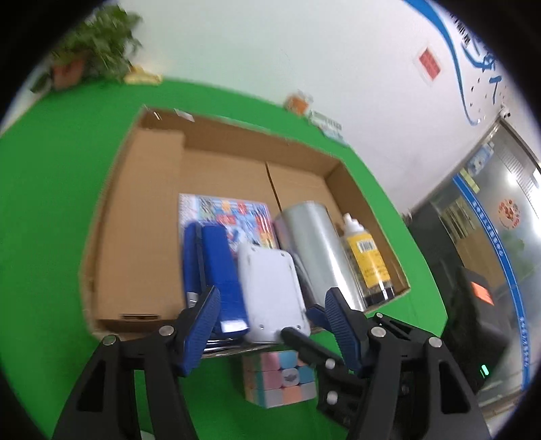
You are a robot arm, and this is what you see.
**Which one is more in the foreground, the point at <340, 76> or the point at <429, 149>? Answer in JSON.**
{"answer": "point at <340, 76>"}

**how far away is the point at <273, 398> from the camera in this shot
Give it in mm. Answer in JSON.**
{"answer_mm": 143}

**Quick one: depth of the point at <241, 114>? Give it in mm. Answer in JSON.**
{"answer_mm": 600}

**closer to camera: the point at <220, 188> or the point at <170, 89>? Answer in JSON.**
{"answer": "point at <220, 188>"}

